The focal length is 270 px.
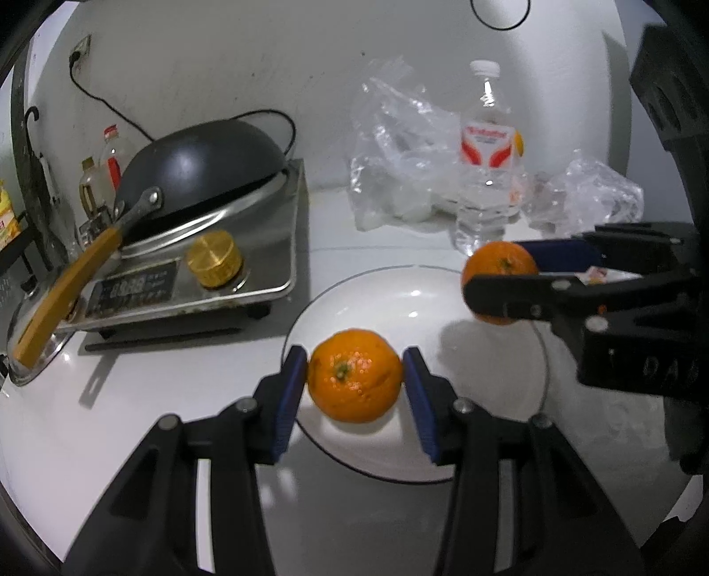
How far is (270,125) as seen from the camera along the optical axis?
0.47 meters

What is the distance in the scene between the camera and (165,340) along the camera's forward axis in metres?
0.23

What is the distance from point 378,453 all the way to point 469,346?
0.10 meters

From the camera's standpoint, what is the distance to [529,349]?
6.05 inches

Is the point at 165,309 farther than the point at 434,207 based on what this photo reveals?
No

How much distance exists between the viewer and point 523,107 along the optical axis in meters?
0.46

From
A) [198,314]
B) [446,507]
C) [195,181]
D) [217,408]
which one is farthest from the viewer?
[195,181]

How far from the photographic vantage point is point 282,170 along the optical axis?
373 millimetres

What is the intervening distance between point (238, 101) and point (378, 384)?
1.911 ft

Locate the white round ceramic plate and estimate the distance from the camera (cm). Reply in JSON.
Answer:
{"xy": [489, 376], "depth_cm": 16.2}

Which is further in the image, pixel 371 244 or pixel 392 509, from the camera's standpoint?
pixel 371 244

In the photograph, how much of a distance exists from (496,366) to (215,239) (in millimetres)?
216

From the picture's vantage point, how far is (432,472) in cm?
10.4

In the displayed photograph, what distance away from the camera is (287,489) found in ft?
0.40

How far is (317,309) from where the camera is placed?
0.20 metres

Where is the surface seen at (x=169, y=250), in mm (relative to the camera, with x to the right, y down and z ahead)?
(-173, -34, 212)

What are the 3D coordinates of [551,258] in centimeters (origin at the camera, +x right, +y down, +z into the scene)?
(10.7, -1.5, 11.7)

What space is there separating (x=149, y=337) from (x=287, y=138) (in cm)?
45.5
